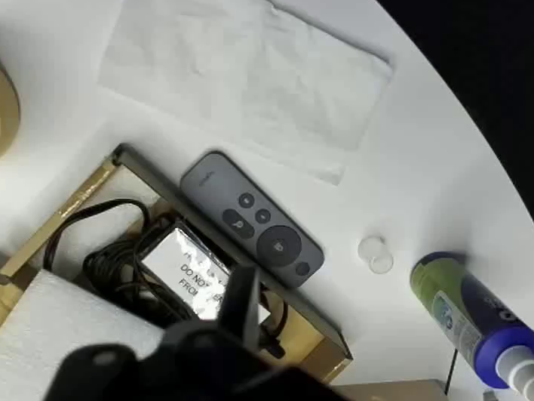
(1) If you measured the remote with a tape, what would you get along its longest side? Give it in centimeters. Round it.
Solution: It measures roughly 14cm.
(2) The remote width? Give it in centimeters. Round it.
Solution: 4cm
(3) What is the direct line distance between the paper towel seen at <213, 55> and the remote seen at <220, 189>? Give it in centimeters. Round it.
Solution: 10cm or so.
